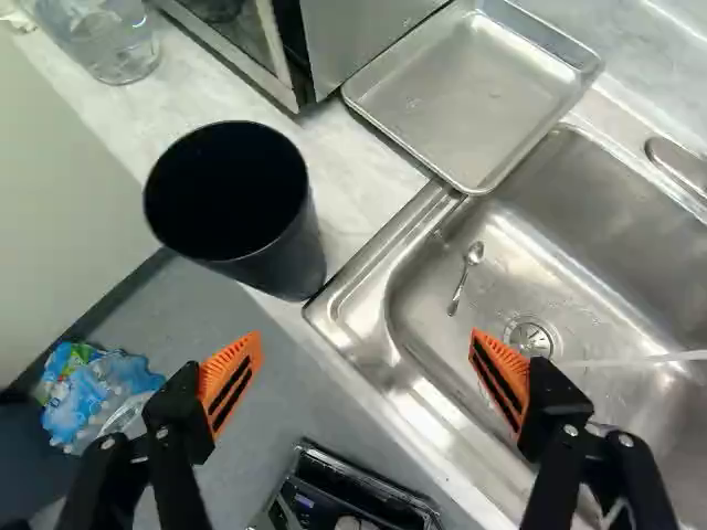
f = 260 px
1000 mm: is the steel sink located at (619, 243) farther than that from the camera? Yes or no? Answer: no
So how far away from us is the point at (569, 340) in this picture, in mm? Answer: 506 mm
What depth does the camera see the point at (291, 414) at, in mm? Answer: 1008 mm
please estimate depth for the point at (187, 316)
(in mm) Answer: 1107 mm
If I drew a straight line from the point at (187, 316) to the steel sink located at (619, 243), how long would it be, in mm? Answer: 1366 mm
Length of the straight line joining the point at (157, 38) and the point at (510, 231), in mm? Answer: 677 mm
